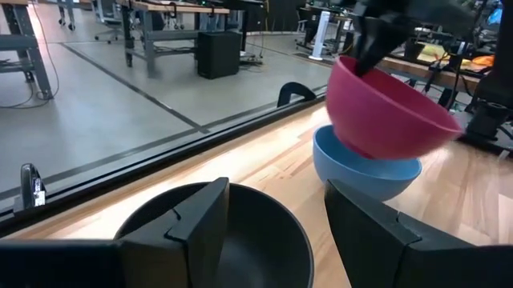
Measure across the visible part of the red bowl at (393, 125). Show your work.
Physical size ≈ 12.3 cm
Opposite edges: (328, 87), (434, 149)
Size in pixels = √((434 − 328)² + (149 − 87)²) = 123 px
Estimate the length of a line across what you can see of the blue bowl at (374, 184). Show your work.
Physical size ≈ 12.2 cm
Opposite edges: (313, 147), (408, 185)
Size in pixels = √((408 − 313)² + (185 − 147)²) = 102 px
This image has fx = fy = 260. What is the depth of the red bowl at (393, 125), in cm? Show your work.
Depth = focal length × physical size ÷ size in pixels = 260 × 12.3 ÷ 123 = 26.0 cm
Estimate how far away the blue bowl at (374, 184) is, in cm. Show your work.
Depth = focal length × physical size ÷ size in pixels = 260 × 12.2 ÷ 102 = 31.1 cm
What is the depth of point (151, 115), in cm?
249.2
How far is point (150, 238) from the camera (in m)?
0.059
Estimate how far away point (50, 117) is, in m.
2.220
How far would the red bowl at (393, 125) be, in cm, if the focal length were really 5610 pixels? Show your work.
Depth = focal length × physical size ÷ size in pixels = 5610 × 12.3 ÷ 123 = 561.0 cm
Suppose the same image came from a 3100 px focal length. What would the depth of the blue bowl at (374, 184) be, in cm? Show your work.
Depth = focal length × physical size ÷ size in pixels = 3100 × 12.2 ÷ 102 = 370.8 cm
